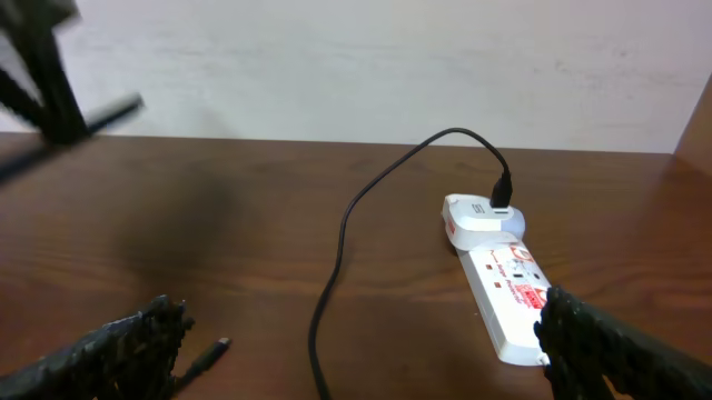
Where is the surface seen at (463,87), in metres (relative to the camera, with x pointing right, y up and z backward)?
(0.177, 0.178, -0.575)

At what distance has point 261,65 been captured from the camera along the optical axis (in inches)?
21.87

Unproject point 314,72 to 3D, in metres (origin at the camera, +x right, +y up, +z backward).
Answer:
(-0.060, 0.196, -0.562)

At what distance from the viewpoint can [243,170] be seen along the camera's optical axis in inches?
21.00

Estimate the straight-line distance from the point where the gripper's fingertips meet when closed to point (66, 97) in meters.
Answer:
0.195

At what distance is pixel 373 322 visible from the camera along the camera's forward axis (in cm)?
30.2

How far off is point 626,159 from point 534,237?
13.55 inches

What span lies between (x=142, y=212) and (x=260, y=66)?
0.278 m

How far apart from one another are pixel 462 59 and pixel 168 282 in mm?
499

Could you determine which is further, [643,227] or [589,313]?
[643,227]

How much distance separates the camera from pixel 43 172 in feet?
1.690

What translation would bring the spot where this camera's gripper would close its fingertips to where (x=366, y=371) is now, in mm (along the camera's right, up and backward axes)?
(10, -92, -169)

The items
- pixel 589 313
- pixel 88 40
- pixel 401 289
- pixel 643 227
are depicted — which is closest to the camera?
pixel 589 313

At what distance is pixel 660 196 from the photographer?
1.641 ft

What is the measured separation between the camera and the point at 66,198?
0.458m

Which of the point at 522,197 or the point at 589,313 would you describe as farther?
the point at 522,197

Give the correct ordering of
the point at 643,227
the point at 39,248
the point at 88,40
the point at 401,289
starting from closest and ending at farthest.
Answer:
the point at 401,289 → the point at 39,248 → the point at 643,227 → the point at 88,40

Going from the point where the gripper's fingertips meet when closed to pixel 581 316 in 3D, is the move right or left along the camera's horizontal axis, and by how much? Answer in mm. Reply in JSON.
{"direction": "right", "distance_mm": 50}

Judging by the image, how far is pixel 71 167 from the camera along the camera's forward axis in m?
0.531

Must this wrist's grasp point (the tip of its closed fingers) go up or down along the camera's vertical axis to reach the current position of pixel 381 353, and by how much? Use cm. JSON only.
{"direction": "down", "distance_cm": 8.5}

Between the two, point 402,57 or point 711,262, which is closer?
point 711,262

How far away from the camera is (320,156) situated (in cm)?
58.2

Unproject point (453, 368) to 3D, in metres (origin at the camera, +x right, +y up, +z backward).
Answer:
(0.075, -0.126, -0.267)

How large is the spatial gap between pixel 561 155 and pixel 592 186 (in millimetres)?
109

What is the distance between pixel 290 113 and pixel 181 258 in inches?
12.37

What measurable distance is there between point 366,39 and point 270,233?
32.8cm

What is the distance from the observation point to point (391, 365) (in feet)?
0.880
